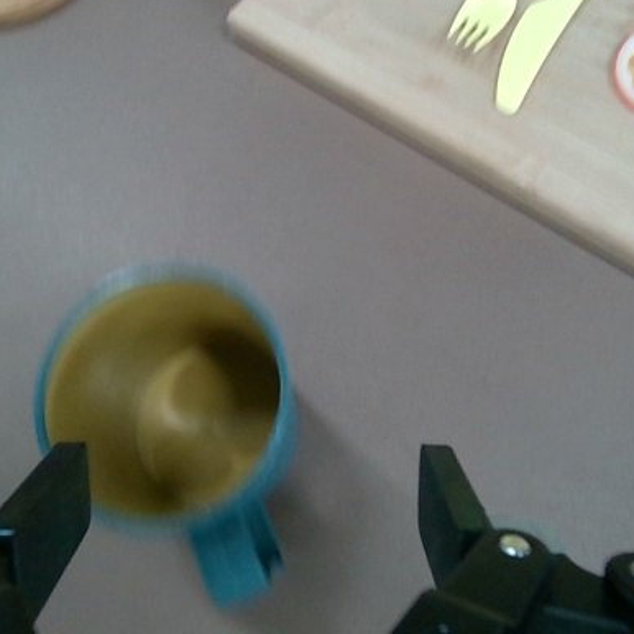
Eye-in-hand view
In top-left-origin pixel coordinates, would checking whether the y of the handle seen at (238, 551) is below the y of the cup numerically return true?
No.
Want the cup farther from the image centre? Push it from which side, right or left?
Right.
